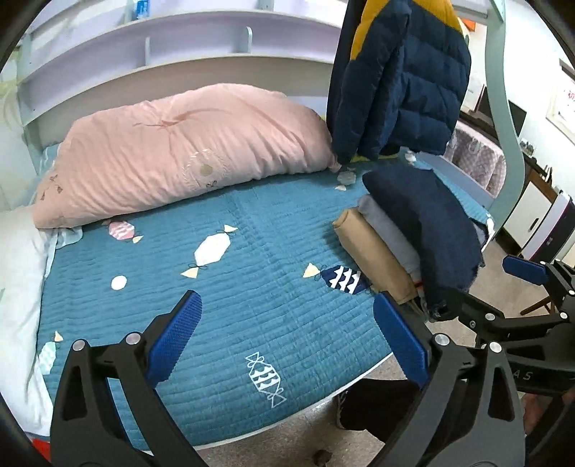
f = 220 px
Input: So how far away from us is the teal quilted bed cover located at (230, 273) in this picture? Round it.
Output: Maybe 41 cm.
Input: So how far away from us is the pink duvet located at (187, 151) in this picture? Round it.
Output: Maybe 48 cm.
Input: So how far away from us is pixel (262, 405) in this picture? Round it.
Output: Maybe 24 cm.
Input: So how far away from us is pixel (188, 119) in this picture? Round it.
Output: Maybe 50 cm.
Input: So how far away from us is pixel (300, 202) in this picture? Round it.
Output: Maybe 59 cm.
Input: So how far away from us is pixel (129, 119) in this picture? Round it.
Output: Maybe 48 cm.
